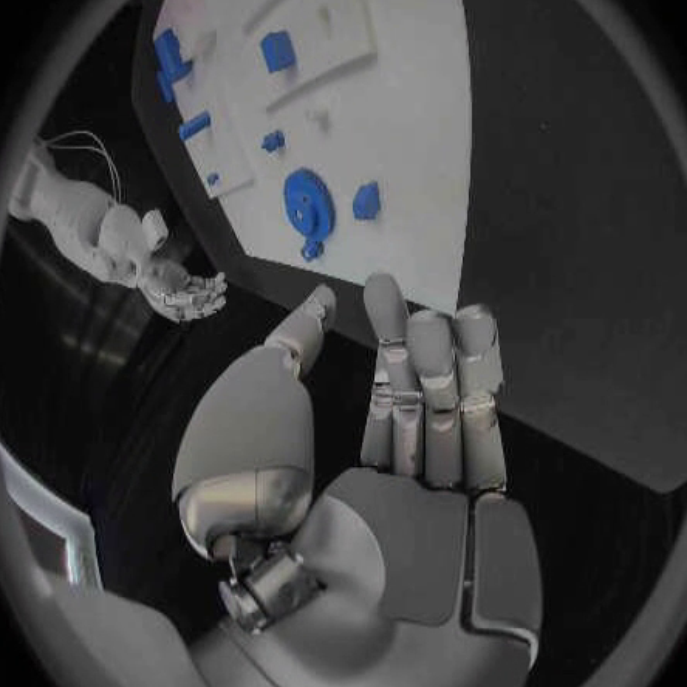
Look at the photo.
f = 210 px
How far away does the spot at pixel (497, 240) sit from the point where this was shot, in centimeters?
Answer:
Its depth is about 11.8 centimeters.
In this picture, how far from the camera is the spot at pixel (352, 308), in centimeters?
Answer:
Its depth is about 29.4 centimeters.
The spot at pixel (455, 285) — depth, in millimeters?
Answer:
162 millimeters from the camera.
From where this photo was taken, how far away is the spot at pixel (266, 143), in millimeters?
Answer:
Close to 155 millimeters.
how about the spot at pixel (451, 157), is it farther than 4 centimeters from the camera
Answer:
yes
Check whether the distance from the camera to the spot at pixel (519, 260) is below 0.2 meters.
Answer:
yes
